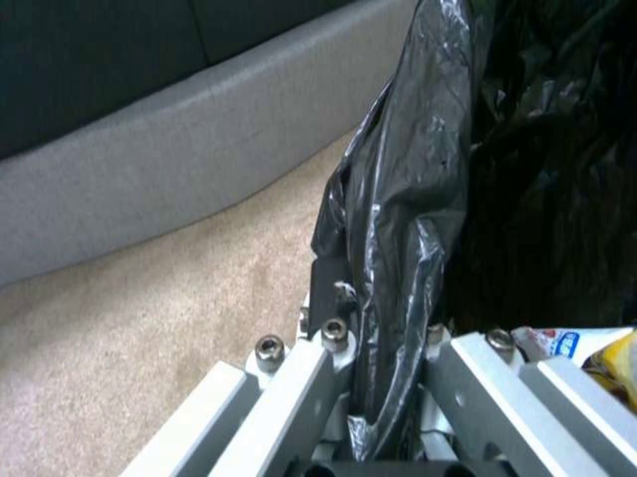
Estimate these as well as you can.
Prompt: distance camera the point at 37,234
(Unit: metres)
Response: Depth: 0.494 metres.

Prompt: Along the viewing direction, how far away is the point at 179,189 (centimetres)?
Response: The camera is 53.1 centimetres from the point at 179,189.

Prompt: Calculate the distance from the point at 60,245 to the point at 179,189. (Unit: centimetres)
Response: They're about 20.5 centimetres apart.

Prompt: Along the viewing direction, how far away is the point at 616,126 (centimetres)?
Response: I'd estimate 18.3 centimetres.

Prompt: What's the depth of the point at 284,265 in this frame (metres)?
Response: The depth is 0.530 metres.

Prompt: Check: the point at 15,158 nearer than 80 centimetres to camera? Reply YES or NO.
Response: YES.

